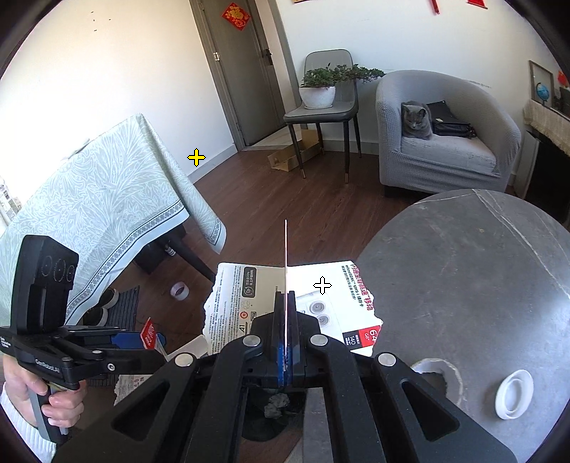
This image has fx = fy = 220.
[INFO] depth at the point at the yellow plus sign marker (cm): 183.8
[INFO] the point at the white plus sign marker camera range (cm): 13.9
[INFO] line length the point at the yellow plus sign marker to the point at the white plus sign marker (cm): 206.6
